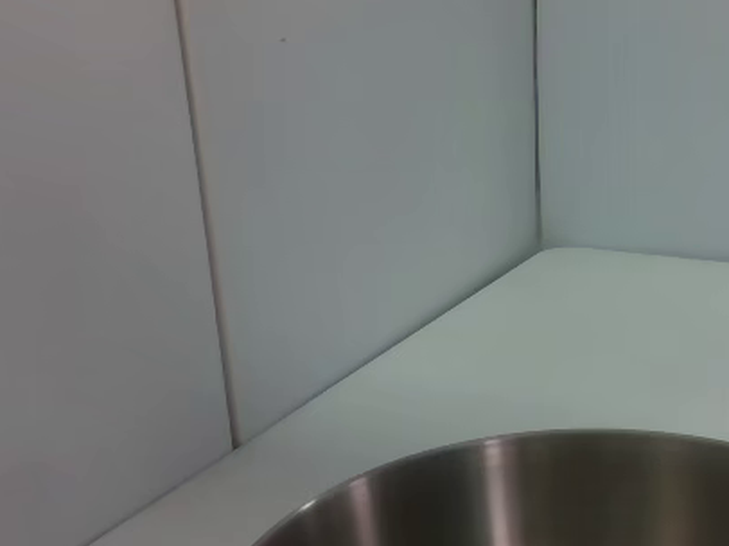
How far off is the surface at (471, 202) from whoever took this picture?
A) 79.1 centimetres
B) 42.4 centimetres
A

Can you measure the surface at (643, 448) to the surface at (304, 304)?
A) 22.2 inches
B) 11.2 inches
B

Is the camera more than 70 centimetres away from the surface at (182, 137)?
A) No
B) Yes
A

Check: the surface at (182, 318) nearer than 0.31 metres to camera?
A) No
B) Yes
A

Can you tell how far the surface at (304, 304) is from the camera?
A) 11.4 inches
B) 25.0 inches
B

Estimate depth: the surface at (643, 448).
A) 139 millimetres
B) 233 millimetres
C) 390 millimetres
C

